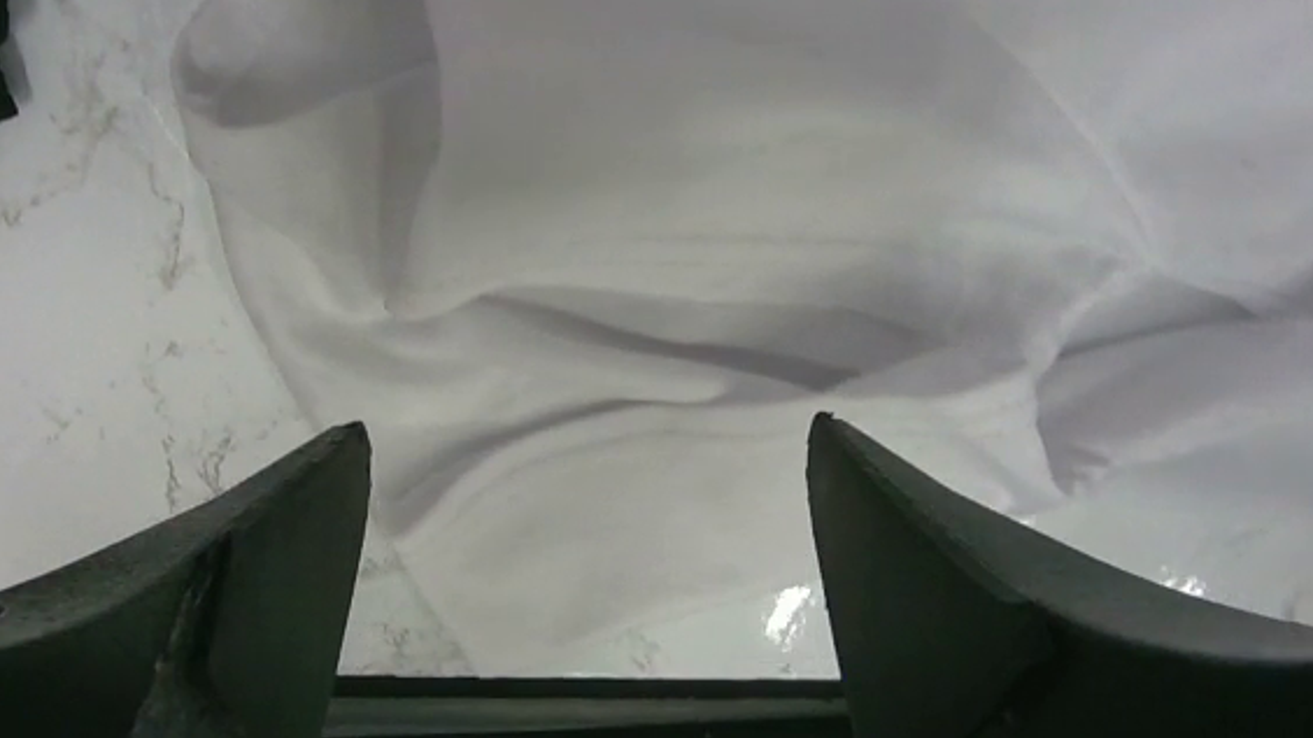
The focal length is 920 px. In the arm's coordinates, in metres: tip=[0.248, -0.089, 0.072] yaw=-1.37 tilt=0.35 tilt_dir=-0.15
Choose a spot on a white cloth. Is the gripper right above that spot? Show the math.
White cloth: pixel (653, 117)
Where the gripper would land: (551, 264)
Offset right in the image ≈ 0.022 m
Offset up in the image ≈ 0.033 m
Image right, in the arm's axes = (cos(yaw), sin(yaw)) = (cos(-1.37), sin(-1.37)) = (0.199, -0.980)
Image up, in the arm's axes = (-sin(yaw), cos(yaw)) = (0.980, 0.199)
Move = offset right · image right + offset up · image up = 0.022 · (0.199, -0.980) + 0.033 · (0.980, 0.199) = (0.037, -0.015) m
Target = tip + move = (0.248, -0.089) + (0.037, -0.015) = (0.285, -0.104) m
Distance to move = √(0.037² + (-0.015)²) = 0.040 m
Lined up (within 0.02 m)? 0.040 ≥ 0.02, so no
